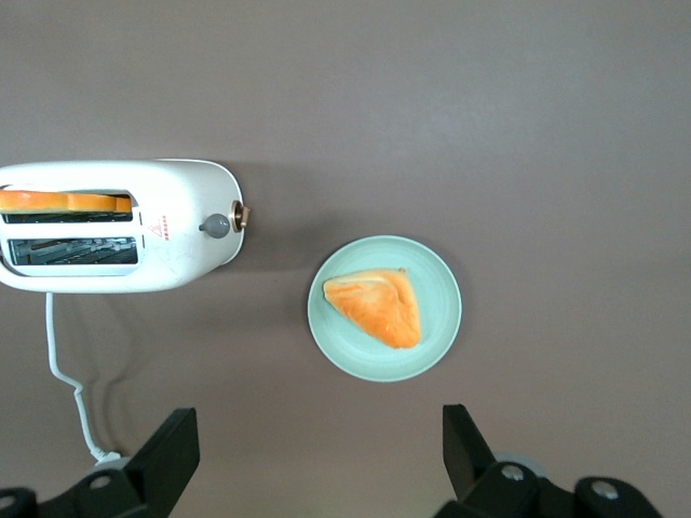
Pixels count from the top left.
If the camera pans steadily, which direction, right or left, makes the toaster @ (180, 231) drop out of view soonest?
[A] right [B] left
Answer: A
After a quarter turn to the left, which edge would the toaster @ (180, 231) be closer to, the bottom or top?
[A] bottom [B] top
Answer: A
